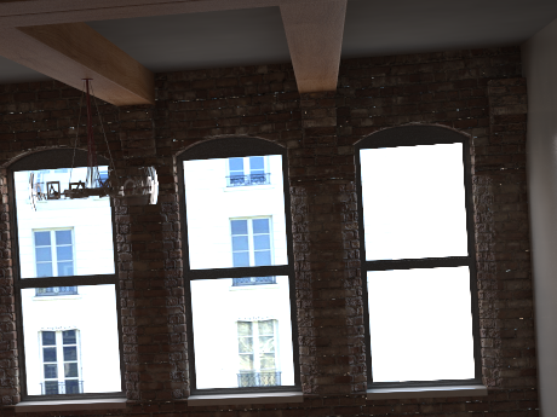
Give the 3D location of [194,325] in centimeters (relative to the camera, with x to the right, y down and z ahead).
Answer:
(-71, 99, 898)

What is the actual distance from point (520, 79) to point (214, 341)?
3228 millimetres

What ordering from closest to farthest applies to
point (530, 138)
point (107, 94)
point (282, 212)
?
point (107, 94) < point (530, 138) < point (282, 212)

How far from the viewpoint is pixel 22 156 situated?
29.3 ft

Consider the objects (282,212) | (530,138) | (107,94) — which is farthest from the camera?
(282,212)

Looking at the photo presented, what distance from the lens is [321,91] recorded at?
8.49 metres

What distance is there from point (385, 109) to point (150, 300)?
2466 mm

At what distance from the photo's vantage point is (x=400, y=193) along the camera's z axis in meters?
8.92

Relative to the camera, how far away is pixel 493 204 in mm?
8695

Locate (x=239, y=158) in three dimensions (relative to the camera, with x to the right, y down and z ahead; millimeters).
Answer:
(-332, -414, 8968)

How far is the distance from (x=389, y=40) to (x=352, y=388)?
285 centimetres

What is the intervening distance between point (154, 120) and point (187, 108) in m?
0.28

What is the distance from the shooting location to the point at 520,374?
28.6 feet

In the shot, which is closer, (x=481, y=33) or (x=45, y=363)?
(x=481, y=33)

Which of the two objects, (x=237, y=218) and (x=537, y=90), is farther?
(x=237, y=218)

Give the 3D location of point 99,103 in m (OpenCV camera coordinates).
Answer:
(-1.47, -0.87, 8.77)

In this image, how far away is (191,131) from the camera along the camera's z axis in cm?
875

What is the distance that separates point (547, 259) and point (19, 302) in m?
4.31

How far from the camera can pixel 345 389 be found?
28.7ft

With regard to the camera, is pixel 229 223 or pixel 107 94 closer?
pixel 107 94

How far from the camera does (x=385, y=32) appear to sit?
739cm

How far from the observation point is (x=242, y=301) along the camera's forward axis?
896 centimetres

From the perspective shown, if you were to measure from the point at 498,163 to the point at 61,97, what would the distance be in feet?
11.7
